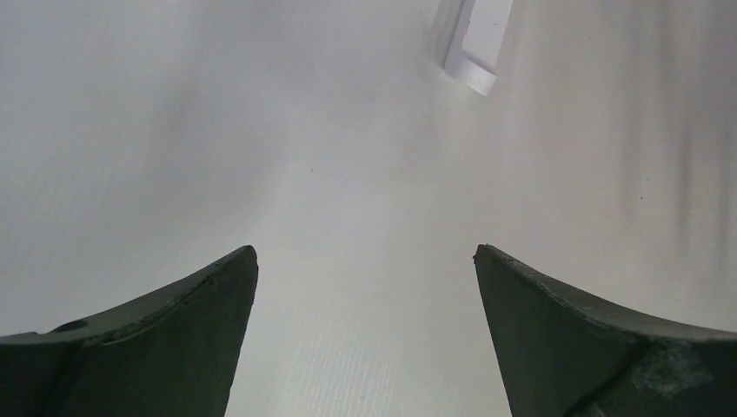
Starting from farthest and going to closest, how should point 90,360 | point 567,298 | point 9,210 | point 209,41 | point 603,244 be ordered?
point 603,244
point 209,41
point 9,210
point 567,298
point 90,360

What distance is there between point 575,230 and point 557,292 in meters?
0.223

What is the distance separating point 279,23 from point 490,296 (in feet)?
0.664

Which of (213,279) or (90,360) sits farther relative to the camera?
(213,279)

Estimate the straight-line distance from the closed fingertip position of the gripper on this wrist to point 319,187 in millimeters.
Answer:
88

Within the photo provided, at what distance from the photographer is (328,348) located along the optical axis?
217 millimetres

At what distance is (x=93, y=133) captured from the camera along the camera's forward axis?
19.0 cm

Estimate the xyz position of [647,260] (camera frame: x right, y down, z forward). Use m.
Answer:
(0.234, 0.042, 0.313)

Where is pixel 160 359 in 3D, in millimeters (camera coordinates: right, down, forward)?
(-44, 31, 77)

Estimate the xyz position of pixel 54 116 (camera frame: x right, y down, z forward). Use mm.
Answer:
(-159, -47, 186)

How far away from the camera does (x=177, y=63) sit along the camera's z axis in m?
0.208

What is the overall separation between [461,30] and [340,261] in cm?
17.6

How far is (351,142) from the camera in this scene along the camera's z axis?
23.6cm

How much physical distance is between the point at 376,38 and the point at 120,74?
0.506 feet

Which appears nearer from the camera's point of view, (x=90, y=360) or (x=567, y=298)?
(x=90, y=360)

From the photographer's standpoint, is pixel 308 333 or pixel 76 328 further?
pixel 308 333

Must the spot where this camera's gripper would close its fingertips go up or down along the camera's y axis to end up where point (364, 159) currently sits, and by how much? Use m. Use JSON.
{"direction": "up", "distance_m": 0.050}

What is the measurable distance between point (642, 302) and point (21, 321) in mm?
409

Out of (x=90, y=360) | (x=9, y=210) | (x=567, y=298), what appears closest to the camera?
(x=90, y=360)

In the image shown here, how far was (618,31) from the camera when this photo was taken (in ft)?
1.098

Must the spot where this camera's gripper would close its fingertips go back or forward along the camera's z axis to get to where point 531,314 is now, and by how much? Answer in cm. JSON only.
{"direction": "back", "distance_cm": 4.7}

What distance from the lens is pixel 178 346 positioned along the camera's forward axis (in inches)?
3.34

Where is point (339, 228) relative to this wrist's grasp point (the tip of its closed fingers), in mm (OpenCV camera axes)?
(-17, -7, 78)

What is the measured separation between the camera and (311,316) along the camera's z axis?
0.707 ft

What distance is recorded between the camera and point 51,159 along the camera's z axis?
18.3cm

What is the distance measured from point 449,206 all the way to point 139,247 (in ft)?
0.608

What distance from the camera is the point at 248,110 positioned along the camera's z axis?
0.218 meters
